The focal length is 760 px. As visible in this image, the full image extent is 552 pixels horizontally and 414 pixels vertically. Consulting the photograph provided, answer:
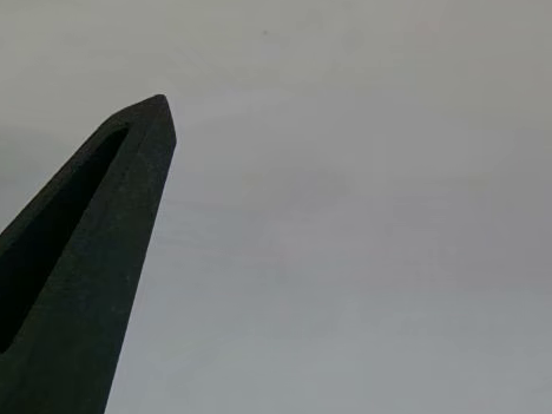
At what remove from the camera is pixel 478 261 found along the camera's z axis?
35.5 centimetres

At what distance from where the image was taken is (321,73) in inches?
18.86

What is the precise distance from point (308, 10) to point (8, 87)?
0.203 metres

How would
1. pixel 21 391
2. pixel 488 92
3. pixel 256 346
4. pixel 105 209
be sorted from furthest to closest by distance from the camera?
pixel 488 92, pixel 256 346, pixel 105 209, pixel 21 391

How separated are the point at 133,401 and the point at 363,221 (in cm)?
13.5

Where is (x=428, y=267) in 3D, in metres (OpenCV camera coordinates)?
(0.073, 0.028, 0.356)

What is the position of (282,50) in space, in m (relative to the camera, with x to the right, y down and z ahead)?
(0.006, -0.104, 0.504)

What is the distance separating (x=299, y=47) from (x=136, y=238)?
409mm

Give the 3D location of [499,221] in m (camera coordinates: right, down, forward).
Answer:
(0.112, 0.007, 0.372)

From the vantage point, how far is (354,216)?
38.6cm

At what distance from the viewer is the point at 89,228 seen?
9.7 cm

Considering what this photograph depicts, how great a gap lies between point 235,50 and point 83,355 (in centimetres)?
43.3

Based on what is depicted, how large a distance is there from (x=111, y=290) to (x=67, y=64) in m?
0.441

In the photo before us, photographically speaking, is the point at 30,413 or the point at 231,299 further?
the point at 231,299

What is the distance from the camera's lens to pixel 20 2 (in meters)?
0.584

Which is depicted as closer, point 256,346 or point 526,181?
point 256,346

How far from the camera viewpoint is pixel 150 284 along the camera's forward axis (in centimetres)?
36.9

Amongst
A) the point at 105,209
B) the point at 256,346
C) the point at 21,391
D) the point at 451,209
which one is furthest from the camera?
the point at 451,209

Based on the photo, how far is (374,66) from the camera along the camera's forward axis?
480mm

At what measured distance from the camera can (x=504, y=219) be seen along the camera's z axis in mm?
372

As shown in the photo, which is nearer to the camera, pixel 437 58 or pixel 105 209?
pixel 105 209

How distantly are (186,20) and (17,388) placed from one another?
1.604 feet

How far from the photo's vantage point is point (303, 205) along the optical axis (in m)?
0.396
